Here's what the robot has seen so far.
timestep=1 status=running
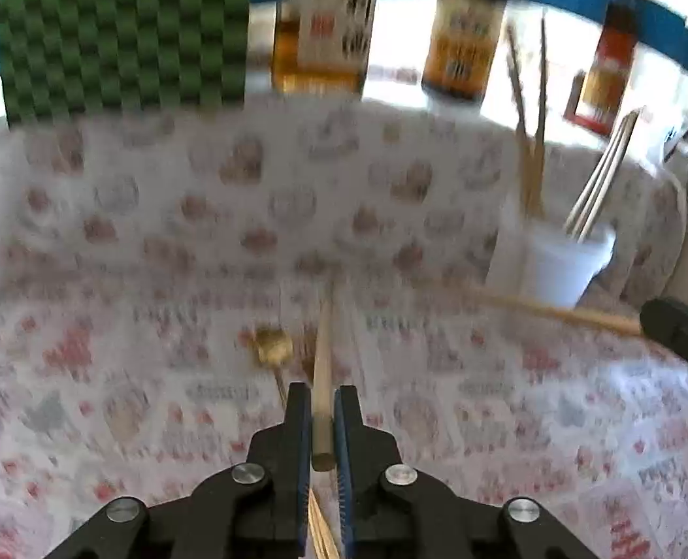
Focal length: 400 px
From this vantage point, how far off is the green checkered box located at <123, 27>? 17.7 cm from the camera.
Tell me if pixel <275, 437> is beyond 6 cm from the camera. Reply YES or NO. YES
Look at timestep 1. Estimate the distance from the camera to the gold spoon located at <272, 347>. 26.4 cm or so.
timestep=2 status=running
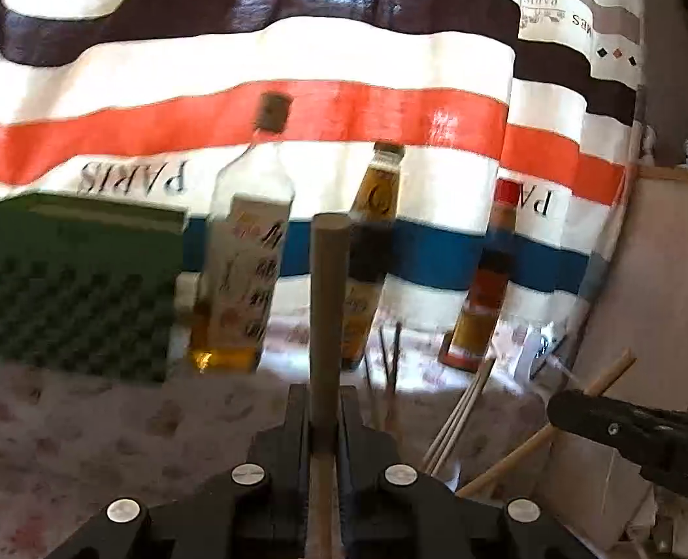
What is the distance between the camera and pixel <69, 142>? Approximately 29.7 cm.
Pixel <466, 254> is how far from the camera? Estimated at 40.0 cm.
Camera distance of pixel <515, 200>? Somewhere near 47.5 cm.
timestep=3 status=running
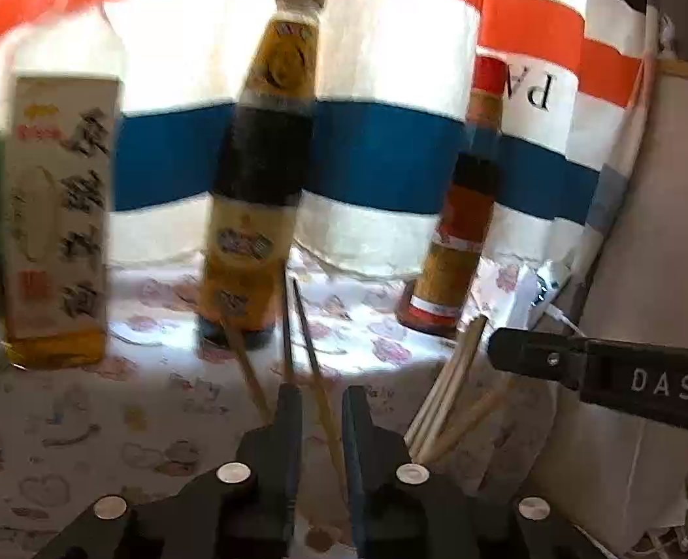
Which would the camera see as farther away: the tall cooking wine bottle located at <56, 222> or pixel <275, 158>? Pixel <275, 158> is farther.
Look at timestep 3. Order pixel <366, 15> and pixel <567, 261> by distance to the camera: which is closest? That would be pixel <366, 15>.
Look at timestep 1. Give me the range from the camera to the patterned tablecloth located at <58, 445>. Maybe 17.2 cm.
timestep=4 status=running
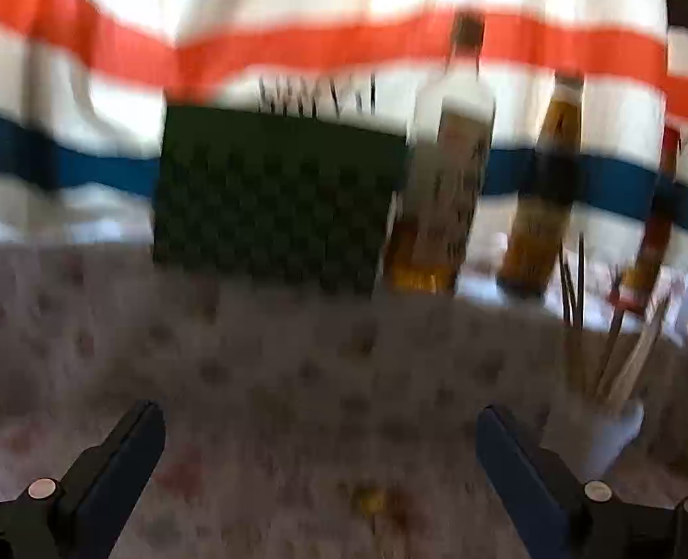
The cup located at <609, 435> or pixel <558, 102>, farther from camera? That would be pixel <558, 102>.
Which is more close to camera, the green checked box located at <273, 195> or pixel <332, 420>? The green checked box located at <273, 195> is nearer the lens.
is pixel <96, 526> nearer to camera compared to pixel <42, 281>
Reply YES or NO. YES
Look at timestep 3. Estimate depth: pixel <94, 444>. Maybe 19.1 cm.
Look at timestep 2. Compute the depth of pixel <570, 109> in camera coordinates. Roughly 42.4 cm.
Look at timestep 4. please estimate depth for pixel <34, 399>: About 32.6 cm.
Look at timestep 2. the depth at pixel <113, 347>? Around 27.6 cm.
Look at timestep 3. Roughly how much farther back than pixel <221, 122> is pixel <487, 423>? Pixel <487, 423> is 12.7 cm farther back.
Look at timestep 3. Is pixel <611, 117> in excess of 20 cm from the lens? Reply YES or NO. YES
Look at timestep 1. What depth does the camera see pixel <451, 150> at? The depth is 29.8 cm.
